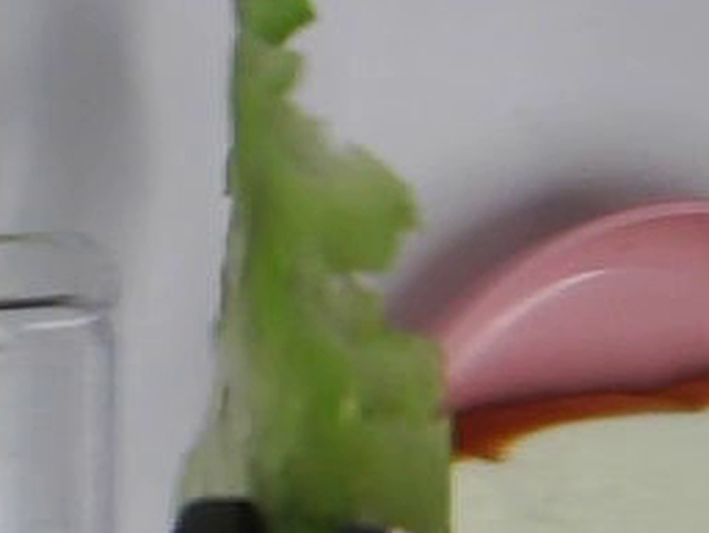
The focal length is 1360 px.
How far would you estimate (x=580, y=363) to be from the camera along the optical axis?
0.345 metres

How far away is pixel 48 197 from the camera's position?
284 millimetres

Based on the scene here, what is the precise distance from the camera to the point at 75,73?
0.286 metres

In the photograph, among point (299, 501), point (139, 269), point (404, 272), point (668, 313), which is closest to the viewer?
point (299, 501)

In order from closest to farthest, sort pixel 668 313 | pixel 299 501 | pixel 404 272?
pixel 299 501 < pixel 404 272 < pixel 668 313

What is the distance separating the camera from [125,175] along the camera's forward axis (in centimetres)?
29.2

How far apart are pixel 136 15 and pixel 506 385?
4.93 inches

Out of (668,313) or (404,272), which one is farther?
(668,313)

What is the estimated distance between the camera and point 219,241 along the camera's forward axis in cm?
30.3

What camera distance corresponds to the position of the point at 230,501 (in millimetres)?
115

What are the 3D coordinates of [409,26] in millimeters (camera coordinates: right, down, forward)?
(13, -58, 327)

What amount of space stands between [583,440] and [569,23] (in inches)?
4.17

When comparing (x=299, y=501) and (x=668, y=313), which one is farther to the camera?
(x=668, y=313)

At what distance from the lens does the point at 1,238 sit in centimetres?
27.9

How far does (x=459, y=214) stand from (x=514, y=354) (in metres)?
0.037

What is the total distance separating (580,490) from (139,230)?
0.389ft

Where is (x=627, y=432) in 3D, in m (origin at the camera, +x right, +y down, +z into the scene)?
(0.064, 0.039, 0.328)

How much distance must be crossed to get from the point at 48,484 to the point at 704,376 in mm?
176

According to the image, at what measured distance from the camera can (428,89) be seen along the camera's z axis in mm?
330

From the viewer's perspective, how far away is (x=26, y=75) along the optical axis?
0.281 meters

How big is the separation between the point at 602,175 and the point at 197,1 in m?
0.119

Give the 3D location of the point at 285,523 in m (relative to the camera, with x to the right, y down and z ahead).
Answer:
(-0.005, 0.020, 0.107)
